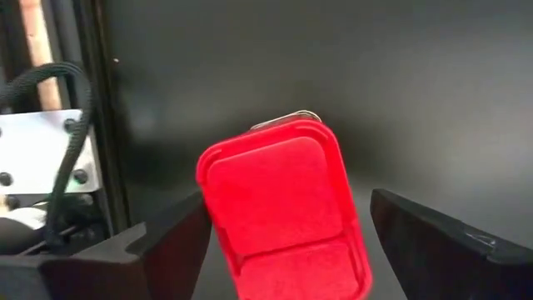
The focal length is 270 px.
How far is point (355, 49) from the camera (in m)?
0.151
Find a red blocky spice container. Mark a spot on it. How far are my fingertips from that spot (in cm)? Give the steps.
Where the fingertips would meet: at (293, 199), depth: about 11.0 cm
Red blocky spice container: at (272, 179), depth: about 8.6 cm
Forward = object depth - fingertip depth = 8.6 - 11.0 = -2.4 cm
Right of the fingertips: about -0.9 cm
Down from the fingertips: about -1.0 cm
Distance = sqrt(forward^2 + right^2 + down^2) = sqrt((-2.4)^2 + (-0.9)^2 + (-1.0)^2) = 2.8 cm
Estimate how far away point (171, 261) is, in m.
0.070
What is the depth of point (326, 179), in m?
0.084
